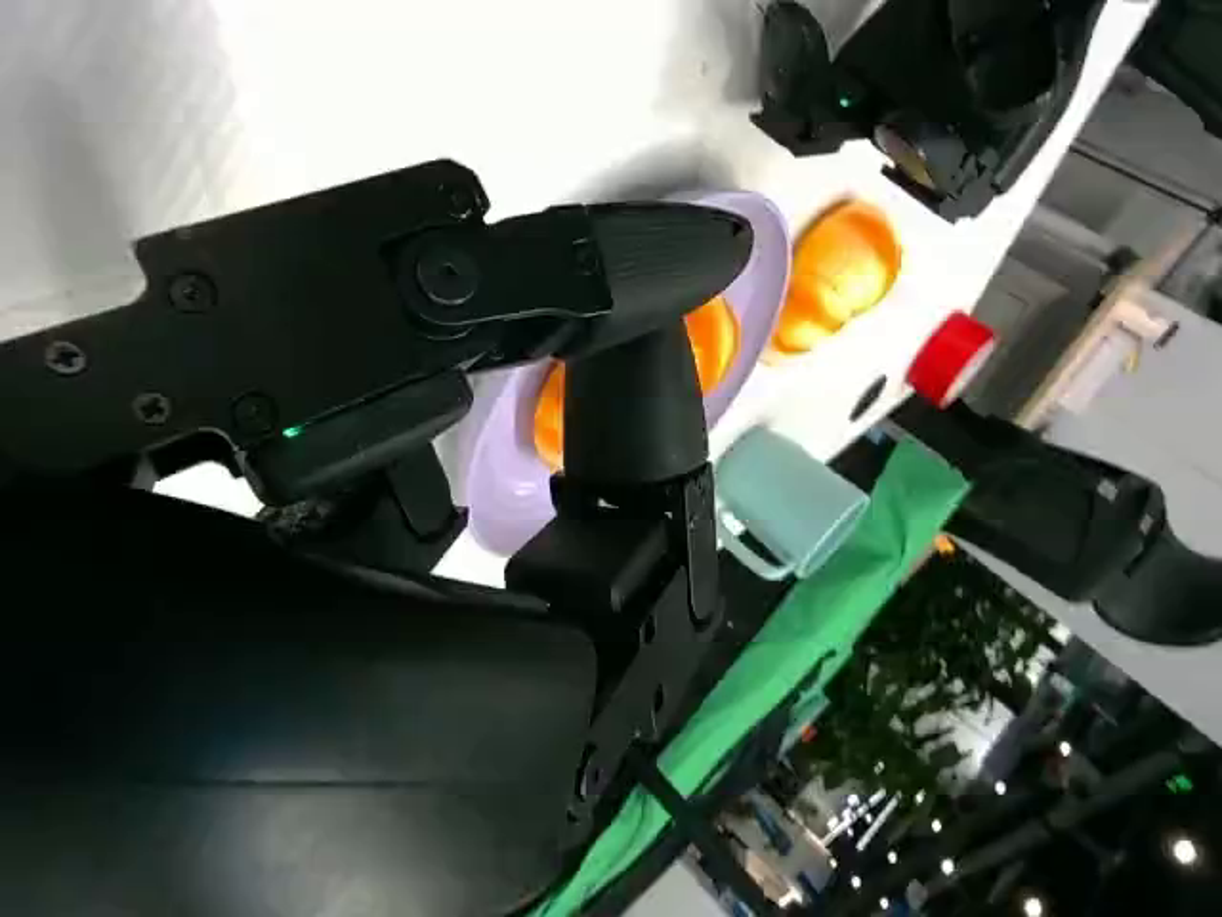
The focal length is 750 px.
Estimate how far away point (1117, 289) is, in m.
1.76
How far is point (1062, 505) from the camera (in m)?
1.37
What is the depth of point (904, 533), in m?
1.13
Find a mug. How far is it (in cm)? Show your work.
Position in the image: (791, 499)
Edge pixels: (737, 557), (813, 459)
Span in the image = √((813 - 737)² + (557 - 459)²) = 124 px
Physical span ≈ 9.1 cm
Distance from the camera = focal length · physical span / span in the image = 750 · 9.1 / 124 = 55.0 cm
